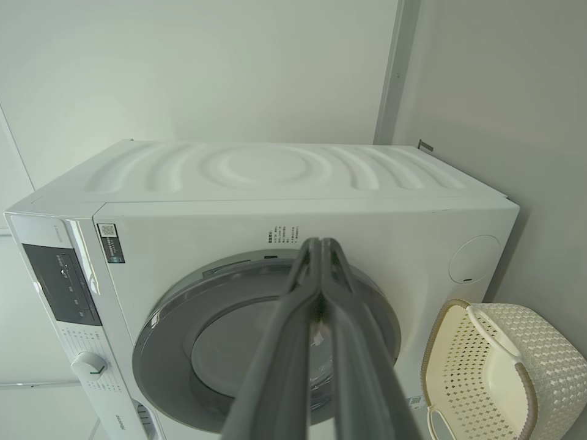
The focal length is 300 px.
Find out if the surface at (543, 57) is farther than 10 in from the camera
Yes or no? Yes
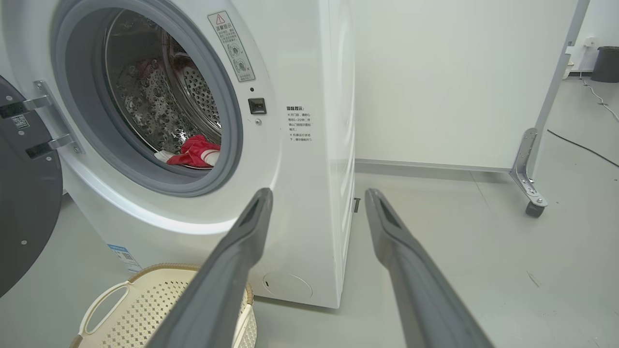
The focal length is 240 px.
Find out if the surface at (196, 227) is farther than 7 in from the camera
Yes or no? Yes
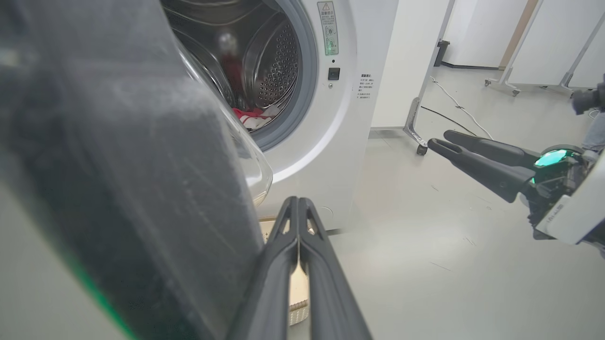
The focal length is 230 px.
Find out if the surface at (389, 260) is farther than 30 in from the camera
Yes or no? No
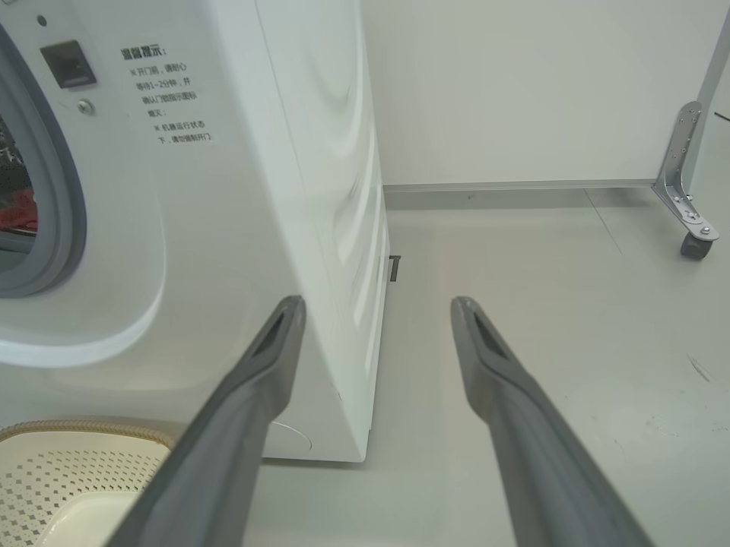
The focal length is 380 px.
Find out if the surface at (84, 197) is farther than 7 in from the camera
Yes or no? Yes
